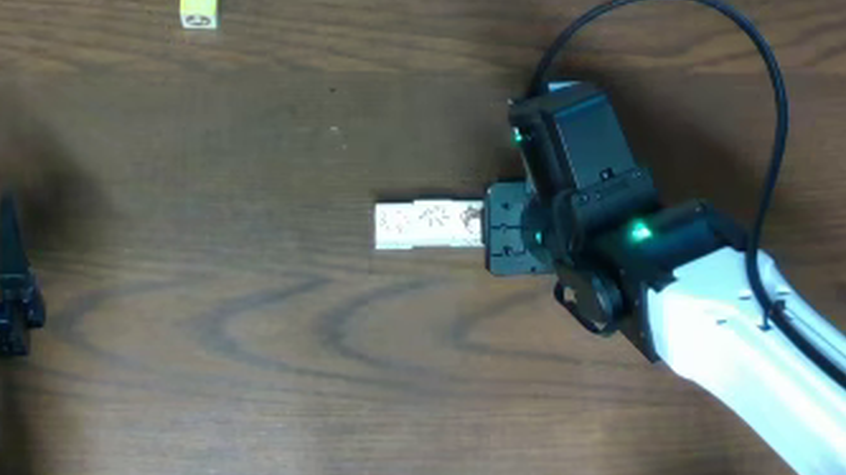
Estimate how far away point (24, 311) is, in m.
0.732
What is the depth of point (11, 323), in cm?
69.4
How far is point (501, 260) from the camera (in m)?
0.791
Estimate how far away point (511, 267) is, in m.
0.792
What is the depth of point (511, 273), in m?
0.792
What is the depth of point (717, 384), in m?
0.573
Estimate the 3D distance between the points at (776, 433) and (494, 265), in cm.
27.5
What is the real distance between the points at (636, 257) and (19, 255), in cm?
36.5
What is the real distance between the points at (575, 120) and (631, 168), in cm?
4.4
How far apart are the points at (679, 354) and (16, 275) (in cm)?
38.2
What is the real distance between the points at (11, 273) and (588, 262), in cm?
34.0
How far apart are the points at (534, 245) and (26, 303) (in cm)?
33.0
